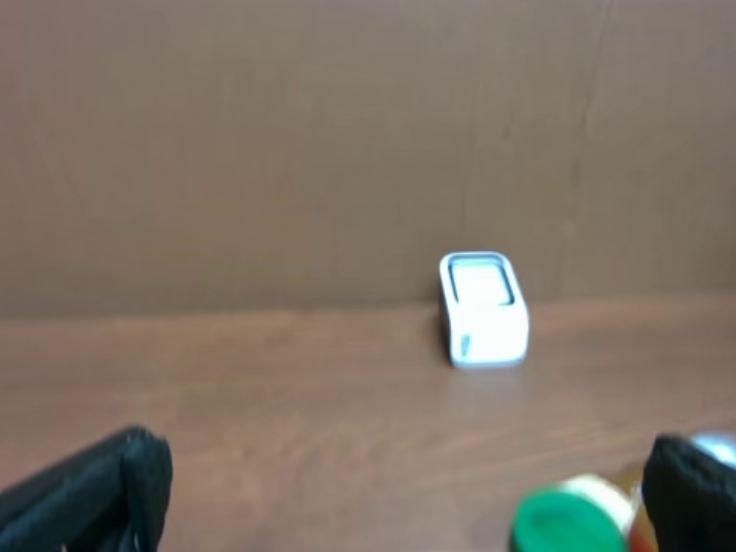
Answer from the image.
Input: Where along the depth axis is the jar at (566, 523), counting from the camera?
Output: About 30.3 cm.
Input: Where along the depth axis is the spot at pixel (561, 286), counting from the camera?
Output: About 71.7 cm.
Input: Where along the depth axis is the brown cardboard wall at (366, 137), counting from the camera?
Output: About 61.7 cm.
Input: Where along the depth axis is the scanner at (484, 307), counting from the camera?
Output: About 57.3 cm.
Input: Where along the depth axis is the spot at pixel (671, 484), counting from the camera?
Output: About 8.4 cm.
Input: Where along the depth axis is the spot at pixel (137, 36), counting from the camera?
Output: About 56.2 cm.
